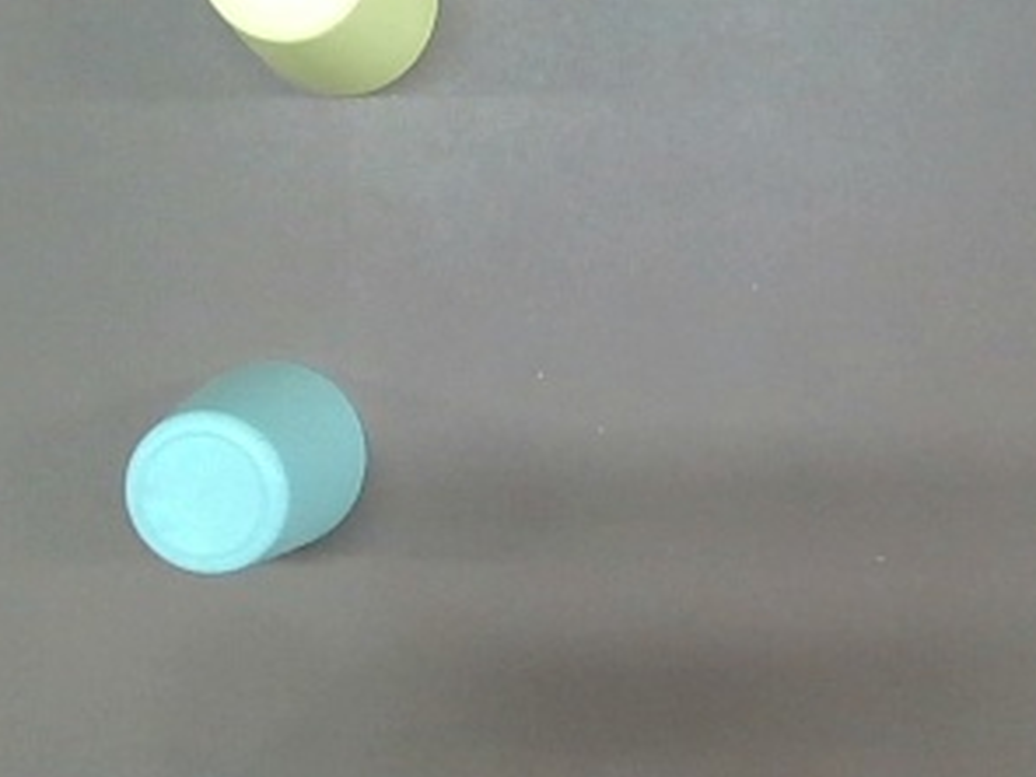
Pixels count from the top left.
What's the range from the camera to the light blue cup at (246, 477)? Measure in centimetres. About 45.5 cm.
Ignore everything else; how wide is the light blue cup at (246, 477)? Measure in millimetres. I'd estimate 66 mm.
